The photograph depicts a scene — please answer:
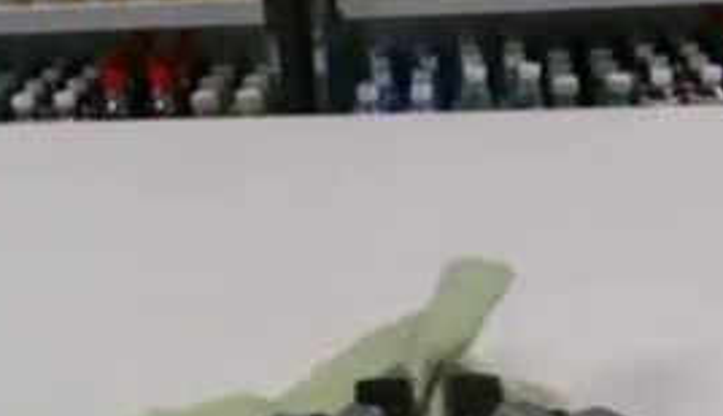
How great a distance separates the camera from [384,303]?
408 millimetres

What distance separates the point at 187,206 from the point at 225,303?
108 millimetres

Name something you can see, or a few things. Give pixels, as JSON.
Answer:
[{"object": "shirt", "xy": [446, 317]}]

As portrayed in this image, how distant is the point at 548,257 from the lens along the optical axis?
1.423 feet

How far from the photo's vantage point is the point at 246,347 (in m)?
0.384

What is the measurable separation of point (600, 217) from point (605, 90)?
90.8 cm

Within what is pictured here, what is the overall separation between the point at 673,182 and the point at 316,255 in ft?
0.683

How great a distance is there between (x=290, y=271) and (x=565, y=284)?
0.132 metres

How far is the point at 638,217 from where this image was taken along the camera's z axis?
1.526ft

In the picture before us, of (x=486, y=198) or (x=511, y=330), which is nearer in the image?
(x=511, y=330)

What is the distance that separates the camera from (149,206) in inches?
20.14

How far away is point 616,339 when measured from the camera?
37.1 cm

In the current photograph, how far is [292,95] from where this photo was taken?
4.142ft

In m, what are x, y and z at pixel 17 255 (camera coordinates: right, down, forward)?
(-0.177, 0.024, 0.472)

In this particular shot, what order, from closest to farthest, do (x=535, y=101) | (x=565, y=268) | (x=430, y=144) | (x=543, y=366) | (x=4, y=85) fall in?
(x=543, y=366)
(x=565, y=268)
(x=430, y=144)
(x=535, y=101)
(x=4, y=85)

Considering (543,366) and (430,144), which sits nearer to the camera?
(543,366)

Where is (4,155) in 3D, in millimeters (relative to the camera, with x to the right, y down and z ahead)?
(-232, -34, 594)

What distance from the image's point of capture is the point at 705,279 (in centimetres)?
40.7
